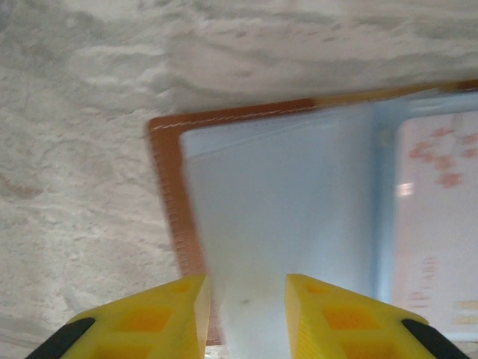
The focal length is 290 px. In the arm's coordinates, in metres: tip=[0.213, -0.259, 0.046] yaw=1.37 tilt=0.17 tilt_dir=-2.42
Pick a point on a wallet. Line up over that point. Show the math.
Wallet: pixel (276, 190)
Going straight down, the gripper lands at: (255, 243)
Error right in the image ≈ 0.007 m
Error up in the image ≈ 0.024 m
Image right, in the arm's axes = (cos(yaw), sin(yaw)) = (cos(1.37), sin(1.37)) = (0.199, 0.980)
Image up, in the arm's axes = (-sin(yaw), cos(yaw)) = (-0.980, 0.199)
Move = error right * image right + error up * image up = 0.007 * (0.199, 0.980) + 0.024 * (-0.980, 0.199) = (-0.022, 0.012) m
Goal = tip + move = (0.213, -0.259) + (-0.022, 0.012) = (0.191, -0.247) m
Length of the move = sqrt((-0.022)^2 + 0.012^2) = 0.025 m
Lined up before moving (within 0.02 m)? 0.025 >= 0.02, so no
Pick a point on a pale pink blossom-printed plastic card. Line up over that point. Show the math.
Pale pink blossom-printed plastic card: pixel (435, 272)
Going straight down, the gripper lands at: (255, 243)
Error right in the image ≈ 0.065 m
Error up in the image ≈ -0.001 m
Image right, in the arm's axes = (cos(yaw), sin(yaw)) = (cos(1.37), sin(1.37)) = (0.199, 0.980)
Image up, in the arm's axes = (-sin(yaw), cos(yaw)) = (-0.980, 0.199)
Move = error right * image right + error up * image up = 0.065 * (0.199, 0.980) + (-0.001) * (-0.980, 0.199) = (0.014, 0.064) m
Goal = tip + move = (0.213, -0.259) + (0.014, 0.064) = (0.227, -0.195) m
Length of the move = sqrt(0.014^2 + 0.064^2) = 0.066 m
Lined up before moving (within 0.02 m)? 0.066 >= 0.02, so no
